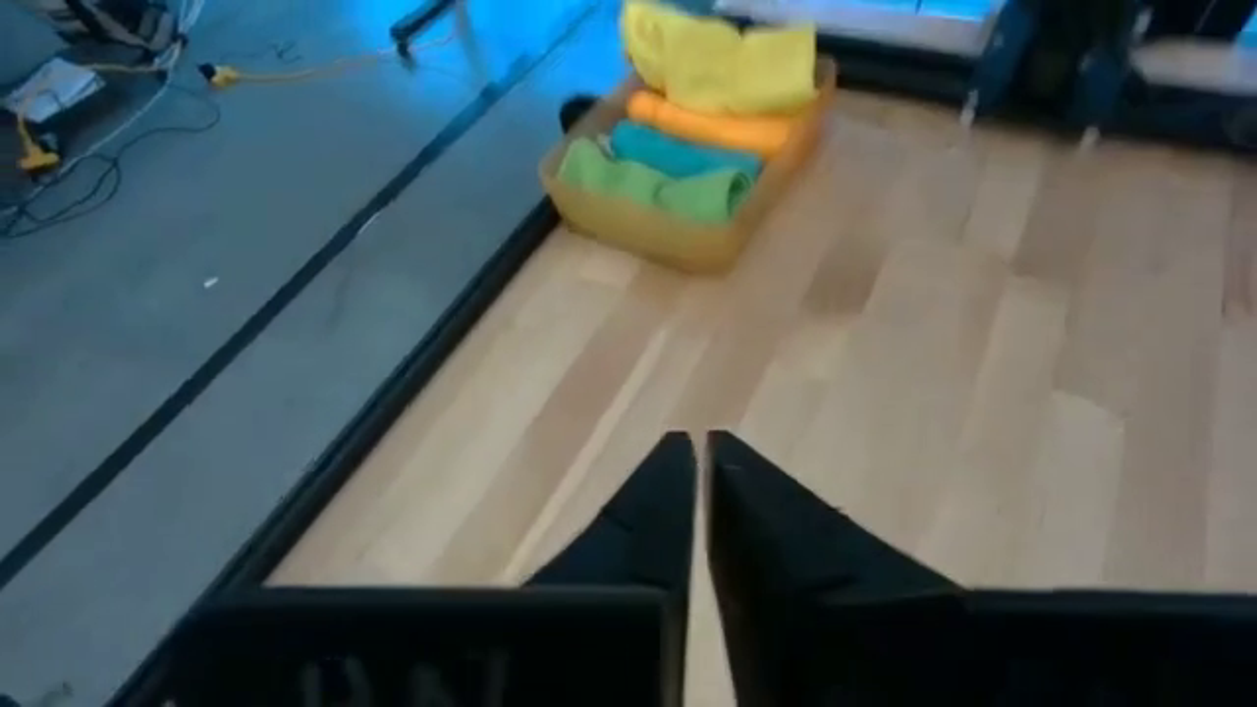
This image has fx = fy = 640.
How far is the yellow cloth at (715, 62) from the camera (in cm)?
60.6
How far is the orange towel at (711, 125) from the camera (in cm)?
62.8
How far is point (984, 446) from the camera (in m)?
0.426
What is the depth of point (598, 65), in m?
2.403
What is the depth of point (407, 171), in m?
2.130
